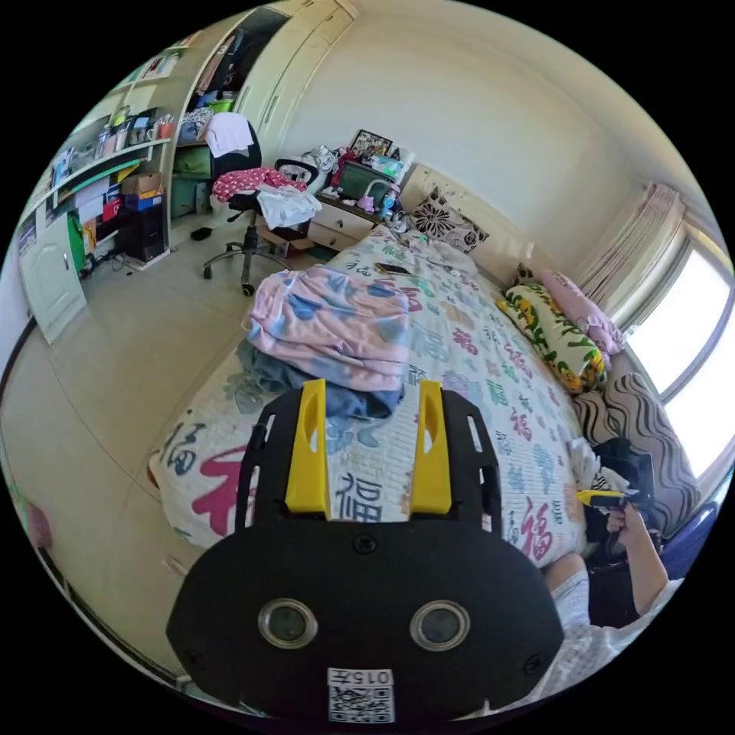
<question>What distance is point (278,324) from the camera at? Answer in a sentence.</question>
<answer>The distance between the lens and point (278,324) is 30.4 centimeters.</answer>
<question>Going by depth from the camera, is point (516,491) the nearer one relative to point (282,472)? Reply YES or NO.</question>
<answer>NO</answer>
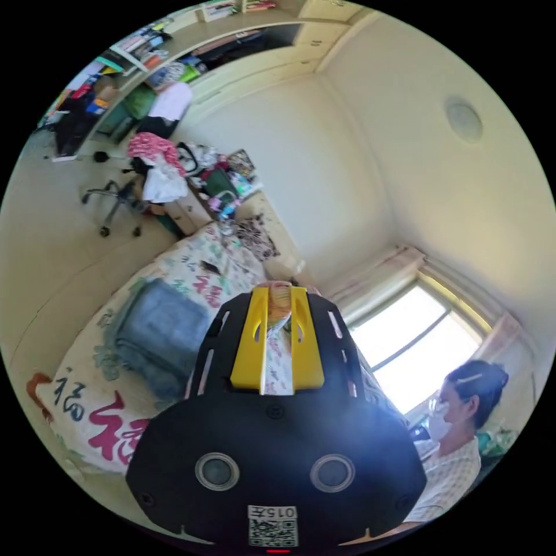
<question>What distance is point (368,159) from the camera at? Answer in a sentence.</question>
<answer>The distance between the lens and point (368,159) is 184.7 centimeters.</answer>
<question>Going by depth from the camera, is point (376,269) the nearer one relative to point (192,230)? Reply YES or NO.</question>
<answer>NO</answer>
